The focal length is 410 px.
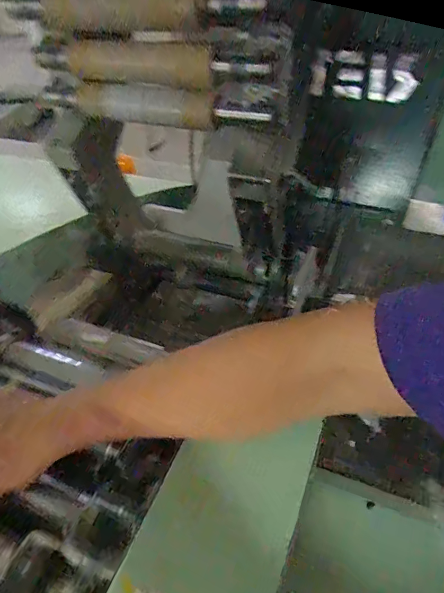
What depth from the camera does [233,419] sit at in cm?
29.1

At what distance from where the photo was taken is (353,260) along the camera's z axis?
1.572ft

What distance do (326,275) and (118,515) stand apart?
35.1cm

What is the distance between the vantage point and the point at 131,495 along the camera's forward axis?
0.291m

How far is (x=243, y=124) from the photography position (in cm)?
39.8

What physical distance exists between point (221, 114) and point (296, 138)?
0.371 ft

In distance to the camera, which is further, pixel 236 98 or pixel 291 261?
pixel 291 261

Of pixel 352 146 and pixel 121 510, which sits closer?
pixel 121 510

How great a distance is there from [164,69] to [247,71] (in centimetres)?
8.3

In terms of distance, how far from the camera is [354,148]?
16.01 inches

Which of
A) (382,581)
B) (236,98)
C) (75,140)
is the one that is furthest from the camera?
(75,140)

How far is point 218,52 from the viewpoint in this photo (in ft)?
1.222

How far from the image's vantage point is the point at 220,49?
1.210 ft

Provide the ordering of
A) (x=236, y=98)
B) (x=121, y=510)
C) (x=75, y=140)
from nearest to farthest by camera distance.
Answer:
(x=121, y=510) < (x=236, y=98) < (x=75, y=140)

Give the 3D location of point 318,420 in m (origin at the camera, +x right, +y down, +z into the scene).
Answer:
(0.067, 0.086, 0.282)

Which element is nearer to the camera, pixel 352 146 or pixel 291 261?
pixel 352 146

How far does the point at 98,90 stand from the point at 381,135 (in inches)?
11.64

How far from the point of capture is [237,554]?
0.840 feet

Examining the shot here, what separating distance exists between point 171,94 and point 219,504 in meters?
0.369

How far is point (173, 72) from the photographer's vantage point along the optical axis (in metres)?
0.391

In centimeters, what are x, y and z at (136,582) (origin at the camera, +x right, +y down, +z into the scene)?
(-5.1, 17.1, 24.4)

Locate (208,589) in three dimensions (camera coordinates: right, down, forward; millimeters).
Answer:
(-8, 173, 241)

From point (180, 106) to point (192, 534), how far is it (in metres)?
0.375
